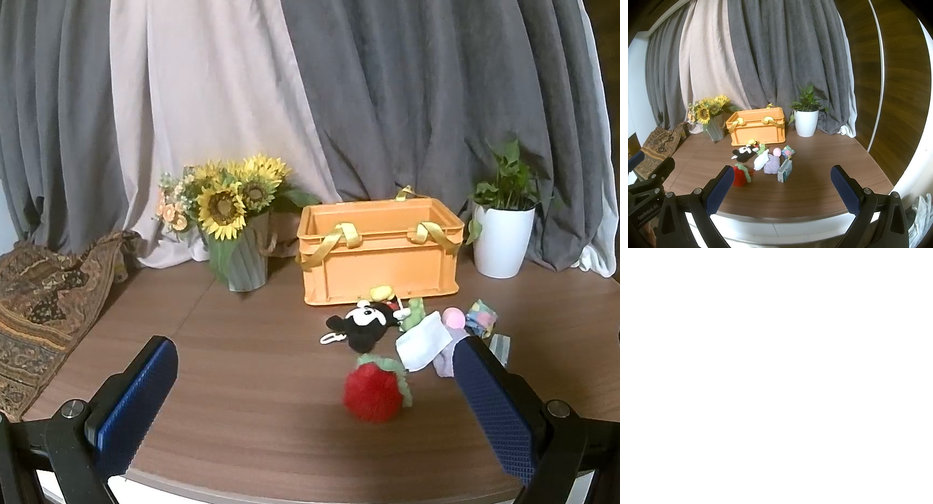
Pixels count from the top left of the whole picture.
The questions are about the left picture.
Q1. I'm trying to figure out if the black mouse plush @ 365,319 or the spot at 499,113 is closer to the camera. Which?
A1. The black mouse plush @ 365,319.

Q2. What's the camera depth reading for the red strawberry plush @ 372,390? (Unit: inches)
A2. ~14.2 inches.

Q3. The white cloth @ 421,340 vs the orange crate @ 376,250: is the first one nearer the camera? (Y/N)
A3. Y.

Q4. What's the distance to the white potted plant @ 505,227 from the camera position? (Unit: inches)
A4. ~22.3 inches.

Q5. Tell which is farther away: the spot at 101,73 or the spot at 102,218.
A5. The spot at 102,218.

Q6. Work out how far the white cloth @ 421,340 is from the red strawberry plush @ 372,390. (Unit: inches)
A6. ~5.2 inches.

